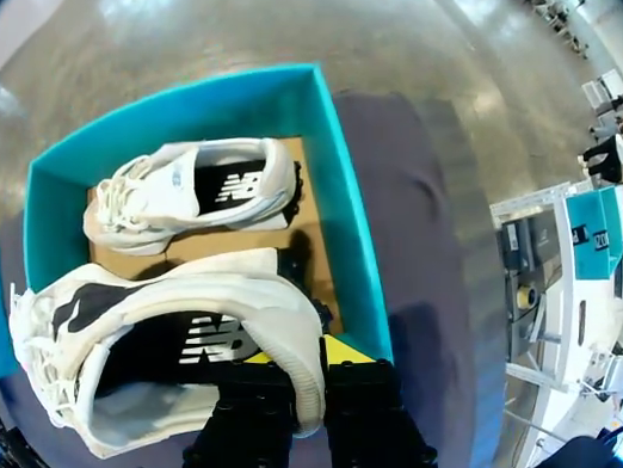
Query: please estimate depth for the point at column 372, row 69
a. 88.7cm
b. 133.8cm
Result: b
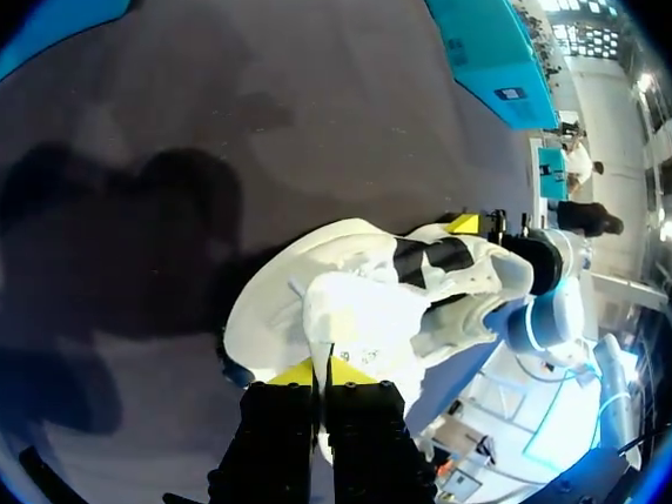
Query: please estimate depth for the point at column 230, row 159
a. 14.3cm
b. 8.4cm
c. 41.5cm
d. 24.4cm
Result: a
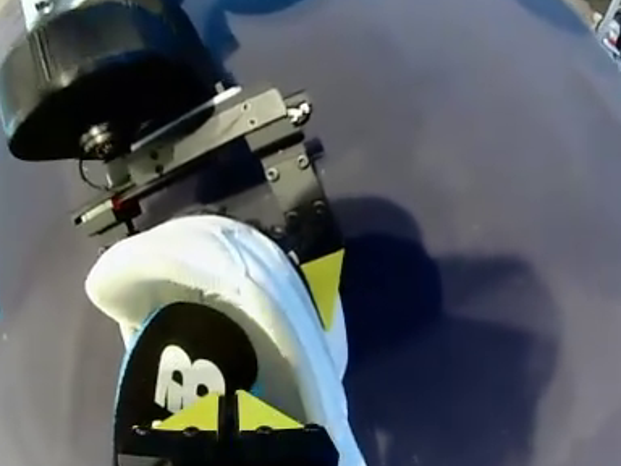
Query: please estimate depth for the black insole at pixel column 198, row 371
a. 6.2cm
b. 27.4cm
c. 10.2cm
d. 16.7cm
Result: c
